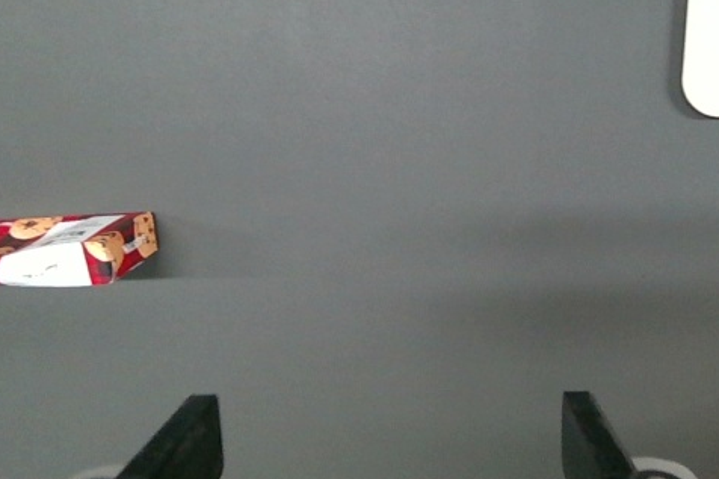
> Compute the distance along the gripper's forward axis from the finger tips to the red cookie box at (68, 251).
33.1 cm
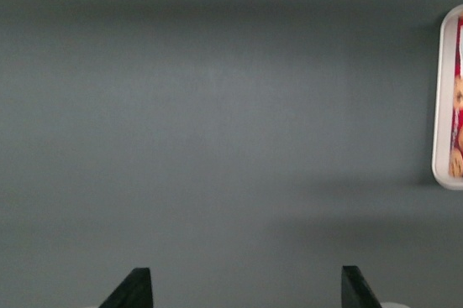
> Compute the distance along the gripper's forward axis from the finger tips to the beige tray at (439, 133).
34.6 cm
